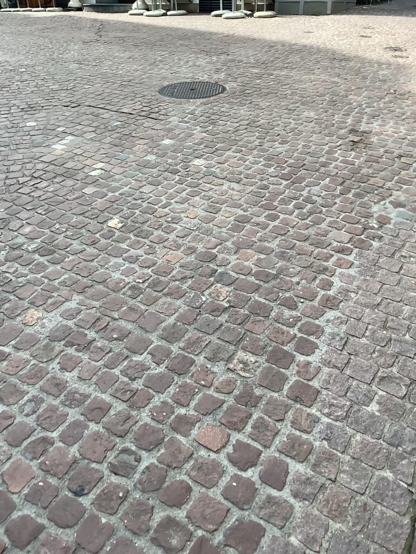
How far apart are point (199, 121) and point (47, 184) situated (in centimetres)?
162

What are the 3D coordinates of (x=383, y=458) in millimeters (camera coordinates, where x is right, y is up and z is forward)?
(558, -595, 1457)

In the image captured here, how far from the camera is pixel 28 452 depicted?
1.50 meters

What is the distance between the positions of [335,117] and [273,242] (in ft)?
7.22

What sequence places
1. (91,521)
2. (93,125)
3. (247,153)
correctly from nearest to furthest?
(91,521) → (247,153) → (93,125)

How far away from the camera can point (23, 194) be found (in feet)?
9.98

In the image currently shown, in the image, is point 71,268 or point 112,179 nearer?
point 71,268

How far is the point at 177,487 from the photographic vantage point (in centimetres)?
139

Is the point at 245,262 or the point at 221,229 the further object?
the point at 221,229

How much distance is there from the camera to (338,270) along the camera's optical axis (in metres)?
2.28

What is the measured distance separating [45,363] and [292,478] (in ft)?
3.34

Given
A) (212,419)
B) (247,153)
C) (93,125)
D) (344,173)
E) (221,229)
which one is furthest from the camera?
(93,125)

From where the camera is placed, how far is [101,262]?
2.38 meters

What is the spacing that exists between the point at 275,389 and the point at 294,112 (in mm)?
3281

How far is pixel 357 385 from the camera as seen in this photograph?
169cm

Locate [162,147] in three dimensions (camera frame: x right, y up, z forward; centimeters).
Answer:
(-36, 99, 367)

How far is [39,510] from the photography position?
4.40ft

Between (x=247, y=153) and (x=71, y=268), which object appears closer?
(x=71, y=268)

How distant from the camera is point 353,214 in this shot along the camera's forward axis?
272 centimetres

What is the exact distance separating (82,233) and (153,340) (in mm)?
991

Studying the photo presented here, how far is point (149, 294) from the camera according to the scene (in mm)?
2154

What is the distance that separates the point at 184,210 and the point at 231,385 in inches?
54.1

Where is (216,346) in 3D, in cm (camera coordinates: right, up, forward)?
(4, -30, 186)
